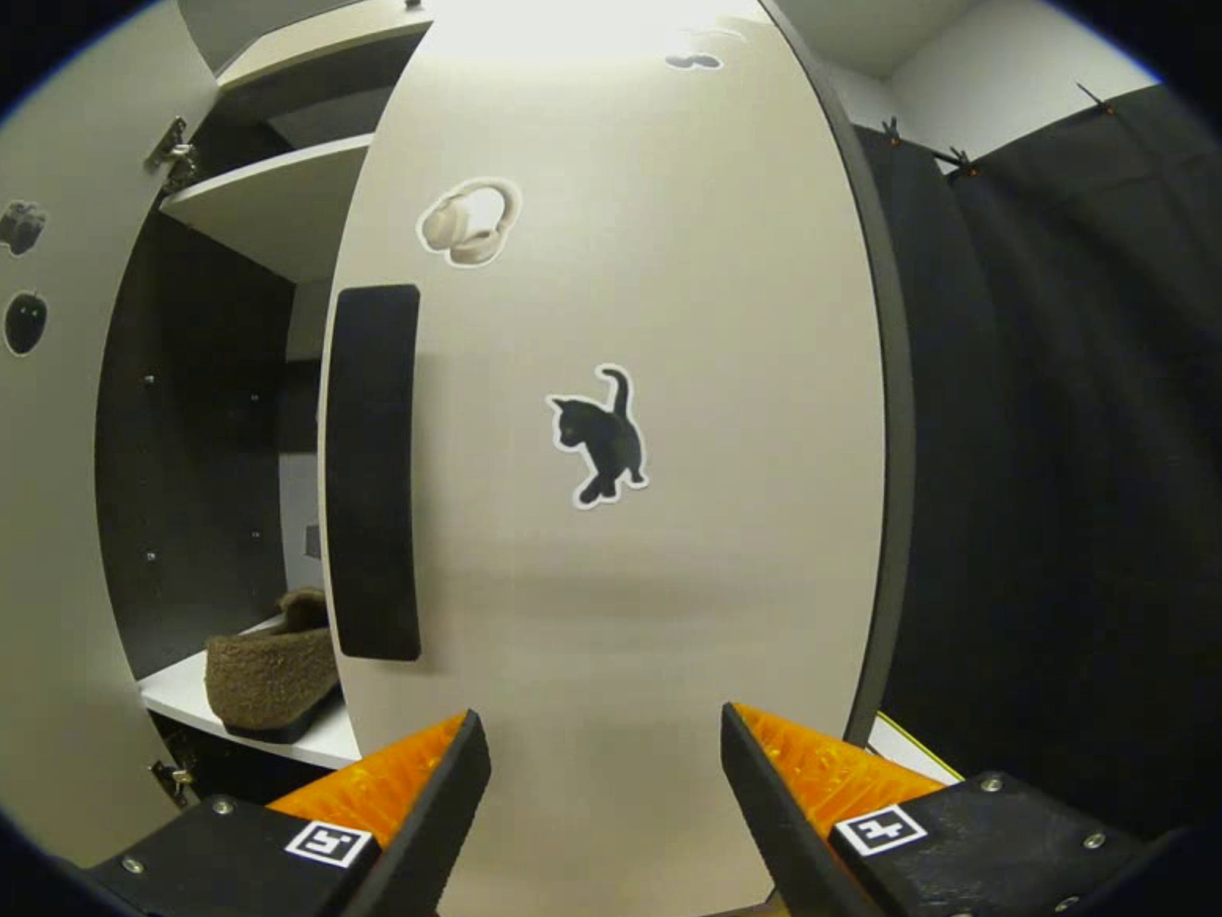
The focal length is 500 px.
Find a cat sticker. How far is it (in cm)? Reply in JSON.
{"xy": [593, 423], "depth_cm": 18.7}
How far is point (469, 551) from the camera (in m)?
0.186
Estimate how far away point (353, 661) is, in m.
0.185
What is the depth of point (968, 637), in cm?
62.7
